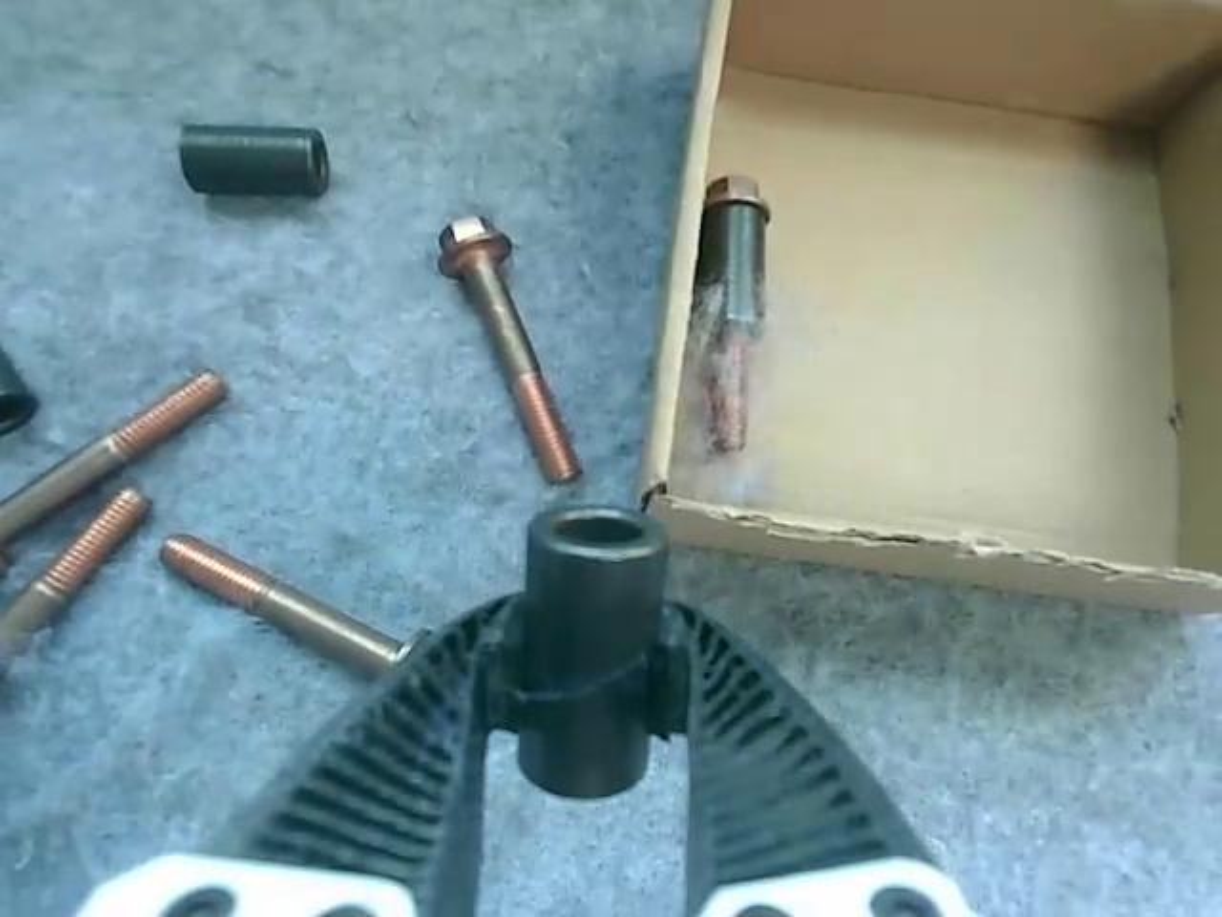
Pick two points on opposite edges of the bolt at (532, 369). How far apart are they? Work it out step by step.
Actual size ≈ 7.0 cm
Endpoints: (456, 219), (576, 454)
Apparent size = √((576 - 456)² + (454 - 219)²) = 264 px
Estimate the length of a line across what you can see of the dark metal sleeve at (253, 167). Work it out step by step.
Actual size ≈ 1.7 cm
Endpoints: (253, 193), (255, 126)
Apparent size = √((255 - 253)² + (193 - 126)²) = 67 px
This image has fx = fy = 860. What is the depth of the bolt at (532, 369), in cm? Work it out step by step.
Distance = focal length · actual size / apparent size = 860 · 7.0 / 264 = 22.8 cm
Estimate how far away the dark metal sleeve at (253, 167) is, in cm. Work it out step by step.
Distance = focal length · actual size / apparent size = 860 · 1.7 / 67 = 21.8 cm
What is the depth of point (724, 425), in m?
0.220
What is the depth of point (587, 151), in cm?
25.6
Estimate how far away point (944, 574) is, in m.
0.214
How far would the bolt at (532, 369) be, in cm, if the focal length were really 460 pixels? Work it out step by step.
Distance = focal length · actual size / apparent size = 460 · 7.0 / 264 = 12.2 cm
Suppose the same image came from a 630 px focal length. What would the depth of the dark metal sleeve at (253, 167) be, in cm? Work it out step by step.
Distance = focal length · actual size / apparent size = 630 · 1.7 / 67 = 16.0 cm
